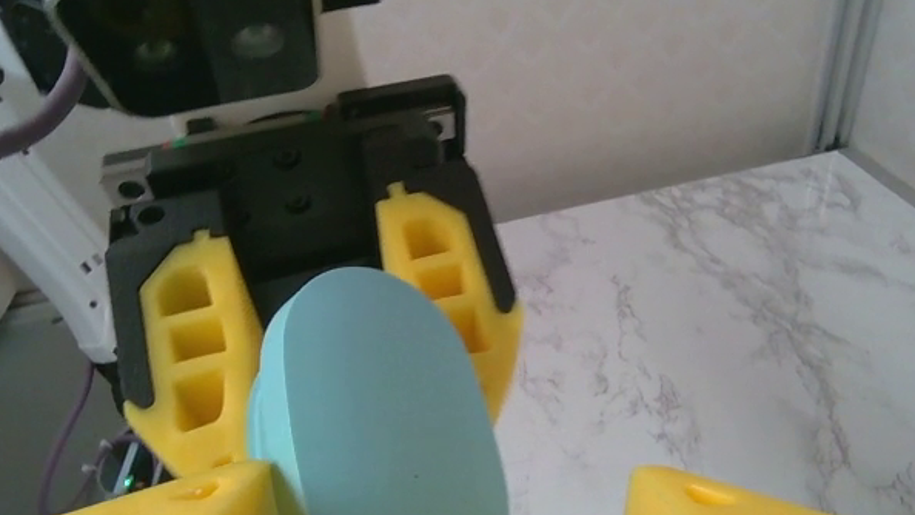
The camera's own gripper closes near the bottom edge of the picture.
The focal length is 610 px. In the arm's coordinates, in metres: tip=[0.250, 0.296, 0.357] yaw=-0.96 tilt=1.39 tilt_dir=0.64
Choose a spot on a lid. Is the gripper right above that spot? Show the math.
Lid: pixel (379, 455)
Where the gripper would land: (452, 490)
Gap right in the picture: about -0.008 m
Gap up in the picture: about -0.001 m
Picture right, in the arm's axes = (cos(yaw), sin(yaw)) = (cos(-0.96), sin(-0.96)) = (0.574, -0.819)
Picture up, in the arm's axes = (-sin(yaw), cos(yaw)) = (0.819, 0.574)
Move = gap right * picture right + gap up * picture up = -0.008 * (0.574, -0.819) + (-0.001) * (0.819, 0.574) = (-0.005, 0.006) m
New position = tip + move = (0.250, 0.296) + (-0.005, 0.006) = (0.245, 0.302) m
Distance to move = sqrt((-0.005)^2 + 0.006^2) = 0.008 m
Lined up (within 0.02 m)? 0.008 < 0.02, so yes
